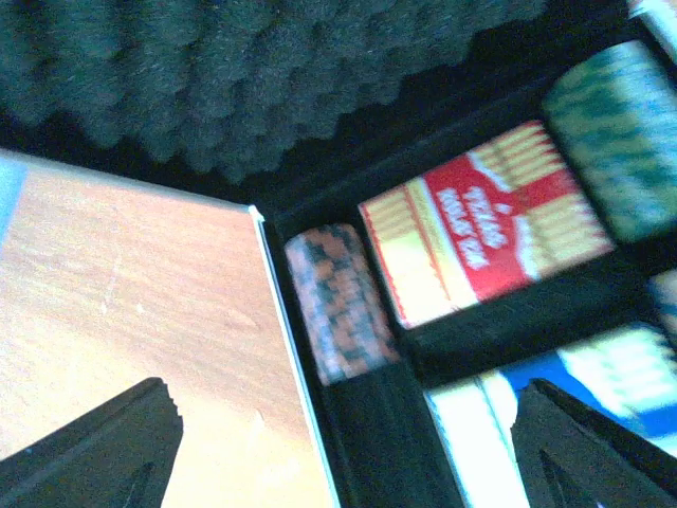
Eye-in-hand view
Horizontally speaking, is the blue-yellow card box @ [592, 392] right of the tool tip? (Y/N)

Y

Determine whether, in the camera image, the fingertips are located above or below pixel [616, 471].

above

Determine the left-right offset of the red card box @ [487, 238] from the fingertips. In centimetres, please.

6.3 right

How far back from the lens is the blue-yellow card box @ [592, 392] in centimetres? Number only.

15.7

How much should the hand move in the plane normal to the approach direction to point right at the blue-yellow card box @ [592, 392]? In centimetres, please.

9.5 right; 4.4 down

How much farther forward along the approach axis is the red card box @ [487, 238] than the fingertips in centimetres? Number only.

9.9

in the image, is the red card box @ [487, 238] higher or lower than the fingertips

higher

